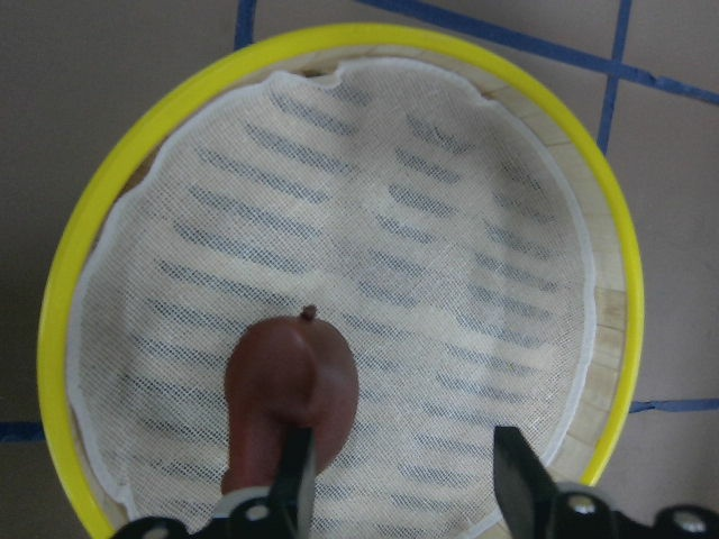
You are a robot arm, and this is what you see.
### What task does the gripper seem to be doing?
It seems to be picking up or putting down a reddish-brown object in a round, lined container.

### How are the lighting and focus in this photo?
Dim and slightly blurry.

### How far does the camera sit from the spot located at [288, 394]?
16.5 centimetres.

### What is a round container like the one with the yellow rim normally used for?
It is normally used for holding or serving things such as food.

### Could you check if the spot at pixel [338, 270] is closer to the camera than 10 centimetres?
No.

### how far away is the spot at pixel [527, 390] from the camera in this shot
24.5 centimetres.

